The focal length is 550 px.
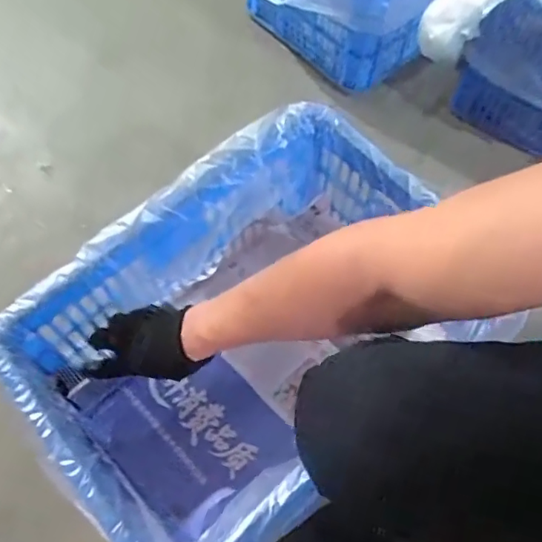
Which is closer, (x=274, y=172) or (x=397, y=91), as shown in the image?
(x=274, y=172)

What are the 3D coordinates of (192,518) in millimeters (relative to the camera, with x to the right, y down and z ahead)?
(-97, 306, 650)

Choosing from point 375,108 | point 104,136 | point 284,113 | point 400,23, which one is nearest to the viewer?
point 284,113

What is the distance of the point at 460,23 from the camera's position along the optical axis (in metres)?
0.851

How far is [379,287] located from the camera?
1.314 ft

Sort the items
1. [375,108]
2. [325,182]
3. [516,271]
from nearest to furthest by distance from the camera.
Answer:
1. [516,271]
2. [325,182]
3. [375,108]

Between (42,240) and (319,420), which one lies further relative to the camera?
(42,240)

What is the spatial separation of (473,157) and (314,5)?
425mm

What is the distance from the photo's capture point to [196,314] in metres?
0.567

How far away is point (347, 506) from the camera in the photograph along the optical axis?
39.3cm

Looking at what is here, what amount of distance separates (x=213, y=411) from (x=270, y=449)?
0.092m

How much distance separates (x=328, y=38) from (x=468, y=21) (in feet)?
0.971

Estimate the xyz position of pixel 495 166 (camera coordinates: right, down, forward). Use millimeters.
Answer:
(443, -202, 1131)

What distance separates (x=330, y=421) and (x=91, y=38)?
1.021 m

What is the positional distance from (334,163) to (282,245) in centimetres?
14.3

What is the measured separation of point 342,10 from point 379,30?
0.231 ft

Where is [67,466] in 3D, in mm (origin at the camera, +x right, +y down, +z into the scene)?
(-196, 189, 508)

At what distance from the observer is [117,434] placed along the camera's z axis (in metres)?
0.703

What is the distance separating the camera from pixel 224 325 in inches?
20.61

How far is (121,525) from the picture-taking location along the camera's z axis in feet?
1.589

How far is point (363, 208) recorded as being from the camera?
753mm

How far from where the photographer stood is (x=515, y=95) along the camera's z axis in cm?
94.4

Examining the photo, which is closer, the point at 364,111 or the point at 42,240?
the point at 42,240
